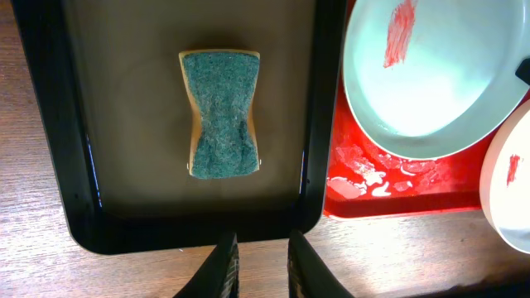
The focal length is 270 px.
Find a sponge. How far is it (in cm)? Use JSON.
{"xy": [219, 70], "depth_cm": 17.8}
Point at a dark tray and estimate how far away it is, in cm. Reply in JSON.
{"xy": [111, 230], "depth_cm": 21.5}
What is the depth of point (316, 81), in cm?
21.3
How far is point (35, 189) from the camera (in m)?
0.211
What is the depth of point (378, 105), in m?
0.238
